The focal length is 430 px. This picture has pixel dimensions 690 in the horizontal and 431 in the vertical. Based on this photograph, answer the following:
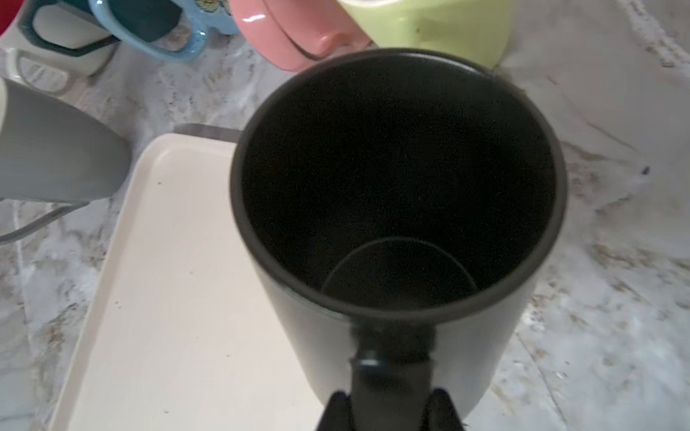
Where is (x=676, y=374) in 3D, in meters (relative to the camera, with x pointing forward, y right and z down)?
(0.178, 0.142, 0.063)

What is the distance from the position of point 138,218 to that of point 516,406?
0.316 m

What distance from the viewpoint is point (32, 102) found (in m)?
0.335

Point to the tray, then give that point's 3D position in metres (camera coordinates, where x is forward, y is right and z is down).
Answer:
[155,351], at (0.342, -0.135, 0.090)

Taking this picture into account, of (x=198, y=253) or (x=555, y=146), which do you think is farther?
(x=198, y=253)

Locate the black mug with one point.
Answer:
[395, 185]

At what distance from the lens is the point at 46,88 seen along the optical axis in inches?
20.27

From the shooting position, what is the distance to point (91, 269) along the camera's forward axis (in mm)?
407

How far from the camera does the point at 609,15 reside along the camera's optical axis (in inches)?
8.31

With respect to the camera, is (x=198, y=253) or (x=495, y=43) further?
(x=198, y=253)

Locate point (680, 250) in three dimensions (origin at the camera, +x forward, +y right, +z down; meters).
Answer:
(0.182, 0.152, 0.014)

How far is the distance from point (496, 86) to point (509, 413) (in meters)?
0.163

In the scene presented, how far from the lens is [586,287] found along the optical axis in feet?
0.658

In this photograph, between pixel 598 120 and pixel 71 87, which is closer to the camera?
pixel 598 120

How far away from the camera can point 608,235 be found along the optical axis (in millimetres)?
199

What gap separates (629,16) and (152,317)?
1.202 ft

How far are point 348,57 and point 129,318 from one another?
1.033 ft

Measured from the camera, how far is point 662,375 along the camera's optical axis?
0.181 metres

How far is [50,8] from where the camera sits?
353 mm
